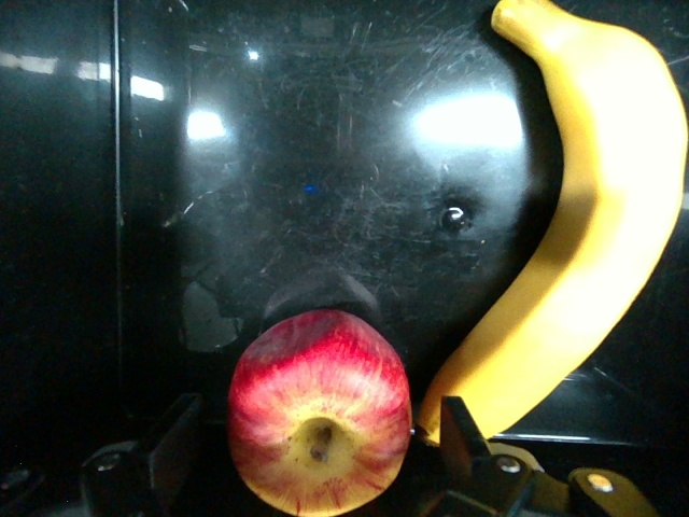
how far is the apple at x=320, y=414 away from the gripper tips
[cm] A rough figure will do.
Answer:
3 cm
